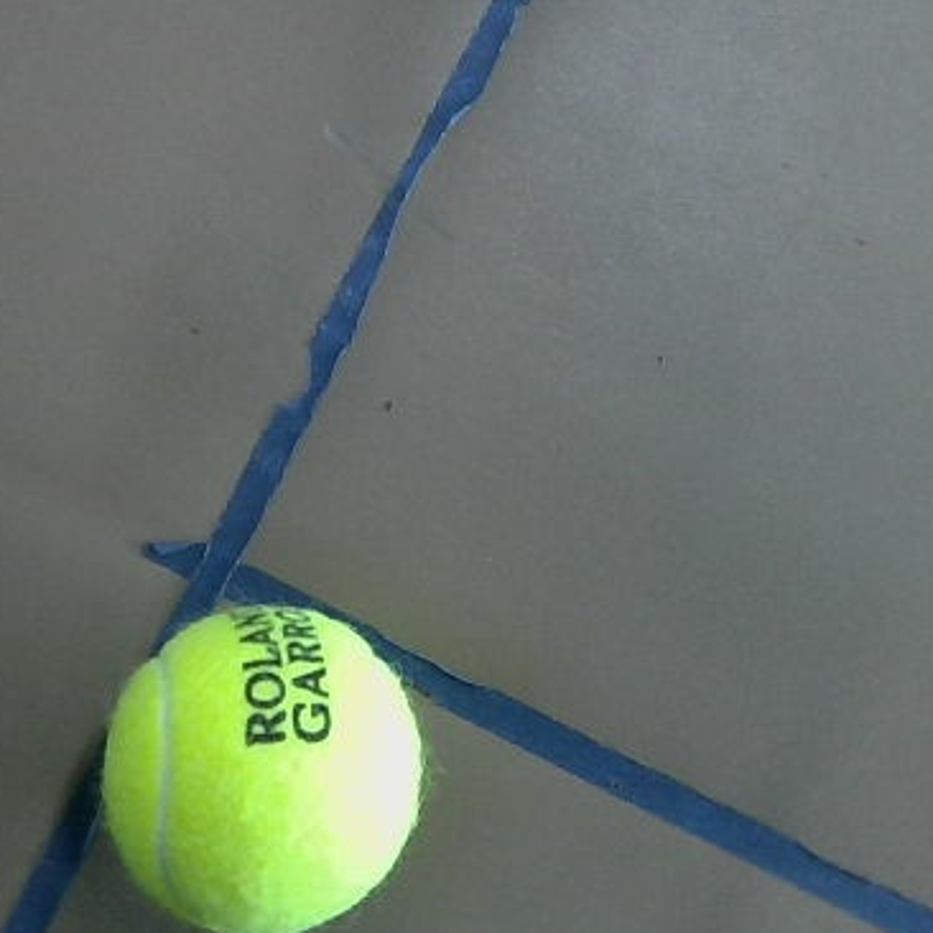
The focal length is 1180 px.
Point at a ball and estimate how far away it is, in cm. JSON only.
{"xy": [263, 737], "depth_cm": 23.4}
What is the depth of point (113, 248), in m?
0.32
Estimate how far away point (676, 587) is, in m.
0.31
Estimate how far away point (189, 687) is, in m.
0.24
